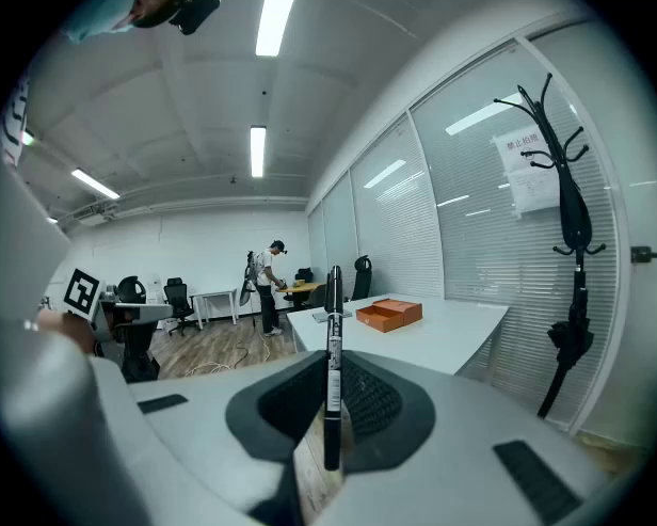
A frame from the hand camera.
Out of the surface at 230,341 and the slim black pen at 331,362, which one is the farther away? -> The surface at 230,341
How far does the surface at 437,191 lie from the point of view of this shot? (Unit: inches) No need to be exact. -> 39 inches
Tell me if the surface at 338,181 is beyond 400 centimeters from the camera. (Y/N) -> N
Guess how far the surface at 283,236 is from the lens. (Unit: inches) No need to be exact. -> 157 inches
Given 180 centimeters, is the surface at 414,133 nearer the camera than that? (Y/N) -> Y
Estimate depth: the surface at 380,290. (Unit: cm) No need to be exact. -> 168 centimeters
